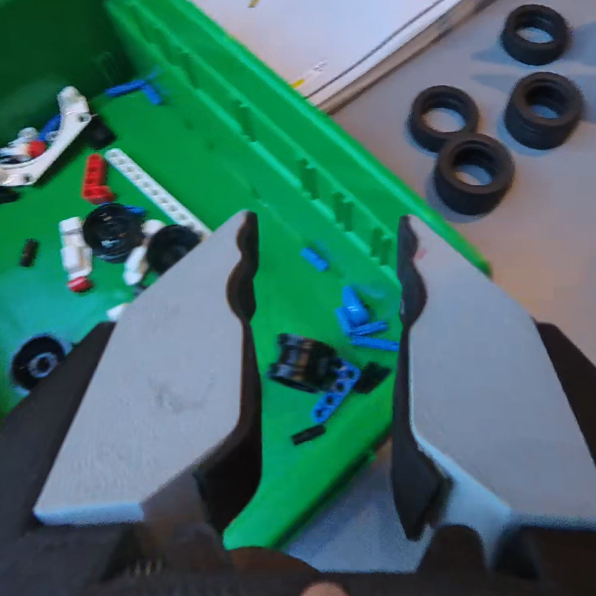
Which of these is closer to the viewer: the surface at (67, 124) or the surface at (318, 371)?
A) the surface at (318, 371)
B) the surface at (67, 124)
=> A
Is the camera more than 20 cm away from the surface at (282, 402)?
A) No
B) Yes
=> B
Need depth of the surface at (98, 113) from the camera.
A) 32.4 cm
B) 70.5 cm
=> A
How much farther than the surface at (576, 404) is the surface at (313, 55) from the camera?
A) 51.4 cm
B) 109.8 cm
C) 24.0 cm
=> C
